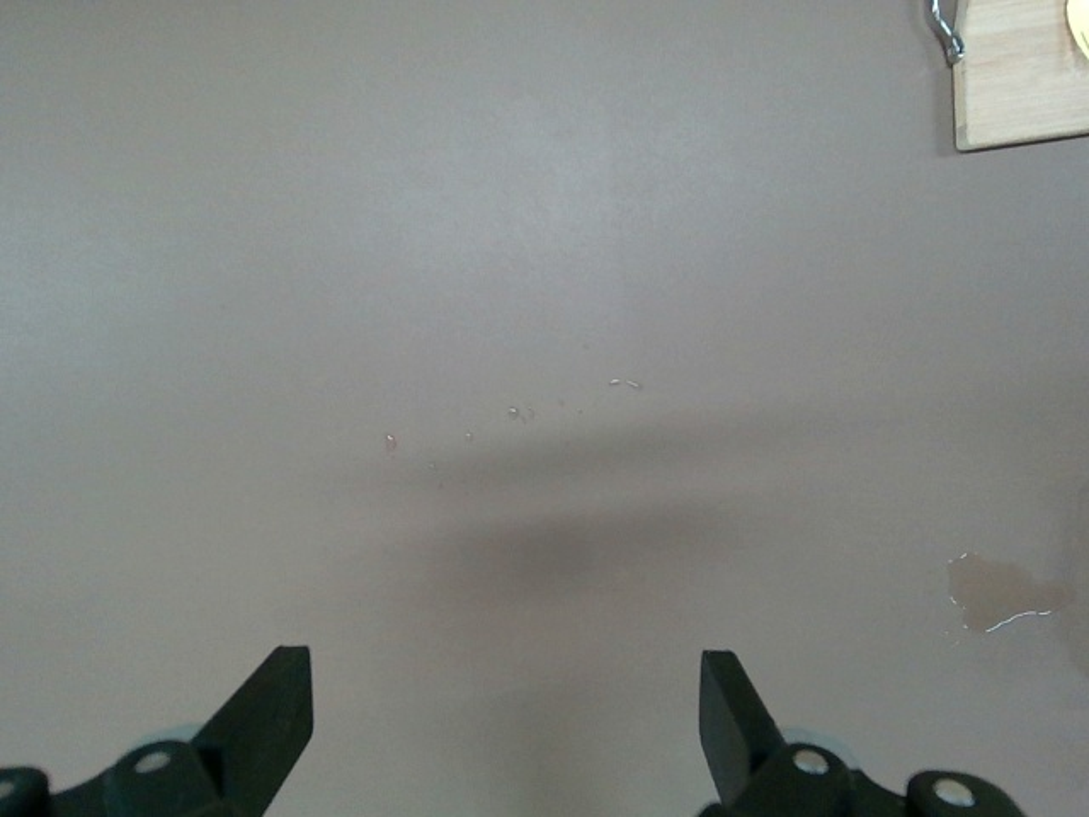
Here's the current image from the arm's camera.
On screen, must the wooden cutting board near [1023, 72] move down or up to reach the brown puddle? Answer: down
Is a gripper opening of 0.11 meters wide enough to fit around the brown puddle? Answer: yes
